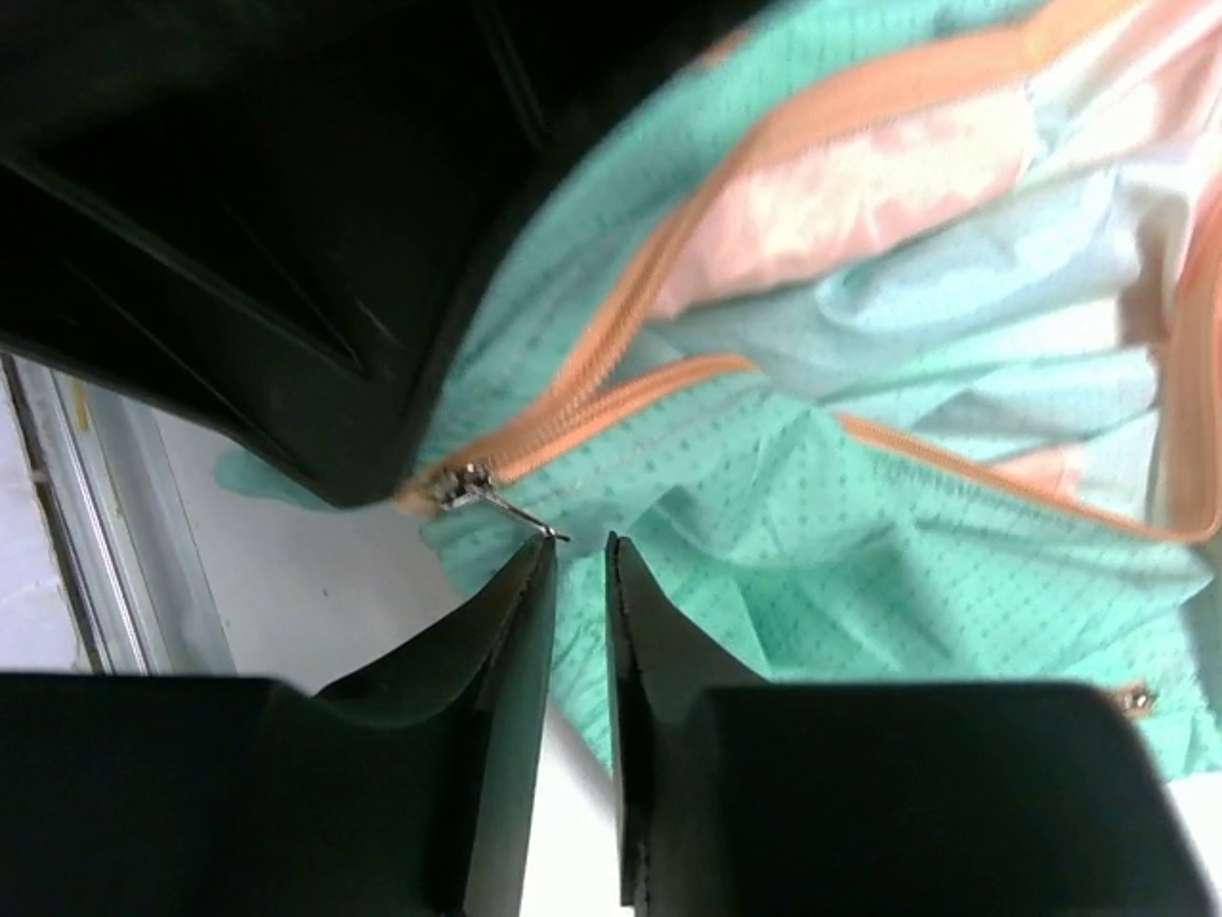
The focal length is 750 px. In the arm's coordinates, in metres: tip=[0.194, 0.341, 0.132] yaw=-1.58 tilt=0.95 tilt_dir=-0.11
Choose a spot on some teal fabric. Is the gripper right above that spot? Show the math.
Teal fabric: pixel (999, 606)
Spot straight below the gripper: (579, 553)
Gap right in the image ≈ 0.160 m
Gap up in the image ≈ -0.026 m
Image right, in the arm's axes = (cos(yaw), sin(yaw)) = (cos(-1.58), sin(-1.58)) = (-0.009, -1.000)
Image up, in the arm's axes = (-sin(yaw), cos(yaw)) = (1.000, -0.009)
Move = gap right × image right + gap up × image up = 0.160 × (-0.009, -1.000) + (-0.026) × (1.000, -0.009) = (-0.027, -0.160) m
Goal = tip + move = (0.194, 0.341) + (-0.027, -0.160) = (0.167, 0.181) m
Distance to move = √((-0.027)² + (-0.160)²) = 0.162 m
Lined up (within 0.02 m)? 0.162 ≥ 0.02, so no
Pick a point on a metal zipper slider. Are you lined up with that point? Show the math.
Metal zipper slider: pixel (468, 486)
Spot straight below the gripper: (579, 553)
Gap right in the image ≈ -0.021 m
Gap up in the image ≈ 0.013 m
Image right, in the arm's axes = (cos(yaw), sin(yaw)) = (cos(-1.58), sin(-1.58)) = (-0.009, -1.000)
Image up, in the arm's axes = (-sin(yaw), cos(yaw)) = (1.000, -0.009)
Move = gap right × image right + gap up × image up = -0.021 × (-0.009, -1.000) + 0.013 × (1.000, -0.009) = (0.013, 0.021) m
Goal = tip + move = (0.194, 0.341) + (0.013, 0.021) = (0.207, 0.362) m
Distance to move = √(0.013² + 0.021²) = 0.025 m
Lined up (within 0.02 m)? 0.025 ≥ 0.02, so no
